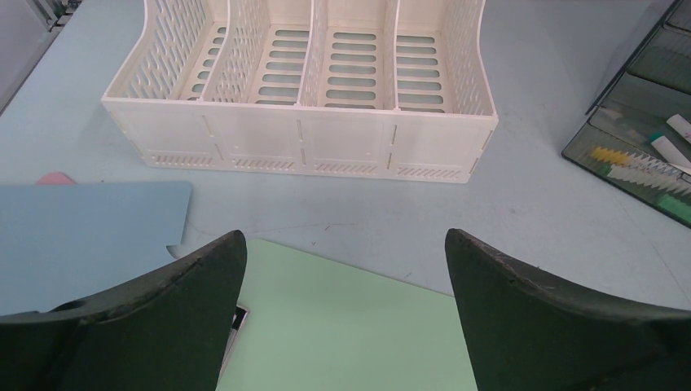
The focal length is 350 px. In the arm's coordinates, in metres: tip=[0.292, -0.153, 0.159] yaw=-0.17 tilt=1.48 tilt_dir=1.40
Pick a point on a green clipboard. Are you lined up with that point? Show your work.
Green clipboard: pixel (350, 327)
Spot straight below the gripper: (339, 328)
Error right in the picture ≈ 0.009 m
Error up in the picture ≈ 0.002 m
Picture right, in the arm's axes = (cos(yaw), sin(yaw)) = (cos(-0.17), sin(-0.17)) = (0.986, -0.169)
Picture up, in the arm's axes = (-sin(yaw), cos(yaw)) = (0.169, 0.986)
Move = error right × picture right + error up × picture up = 0.009 × (0.986, -0.169) + 0.002 × (0.169, 0.986) = (0.009, 0.000) m
New position = tip + move = (0.292, -0.153) + (0.009, 0.000) = (0.301, -0.153) m
Distance to move = √(0.009² + 0.000²) = 0.009 m
Lined up (within 0.02 m)? 0.009 < 0.02, so yes
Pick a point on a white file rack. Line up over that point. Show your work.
White file rack: pixel (302, 134)
Spot straight below the gripper: (339, 328)
Error right in the picture ≈ -0.034 m
Error up in the picture ≈ 0.145 m
Picture right, in the arm's axes = (cos(yaw), sin(yaw)) = (cos(-0.17), sin(-0.17)) = (0.986, -0.169)
Picture up, in the arm's axes = (-sin(yaw), cos(yaw)) = (0.169, 0.986)
Move = error right × picture right + error up × picture up = -0.034 × (0.986, -0.169) + 0.145 × (0.169, 0.986) = (-0.009, 0.149) m
New position = tip + move = (0.292, -0.153) + (-0.009, 0.149) = (0.283, -0.004) m
Distance to move = √((-0.009)² + 0.149²) = 0.149 m
Lined up before the move (within 0.02 m)? 0.149 ≥ 0.02, so no
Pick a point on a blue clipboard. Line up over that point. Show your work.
Blue clipboard: pixel (82, 236)
Spot straight below the gripper: (339, 328)
Error right in the picture ≈ -0.230 m
Error up in the picture ≈ 0.077 m
Picture right, in the arm's axes = (cos(yaw), sin(yaw)) = (cos(-0.17), sin(-0.17)) = (0.986, -0.169)
Picture up, in the arm's axes = (-sin(yaw), cos(yaw)) = (0.169, 0.986)
Move = error right × picture right + error up × picture up = -0.230 × (0.986, -0.169) + 0.077 × (0.169, 0.986) = (-0.214, 0.115) m
New position = tip + move = (0.292, -0.153) + (-0.214, 0.115) = (0.078, -0.038) m
Distance to move = √((-0.214)² + 0.115²) = 0.243 m
Lined up before the move (within 0.02 m)? 0.243 ≥ 0.02, so no
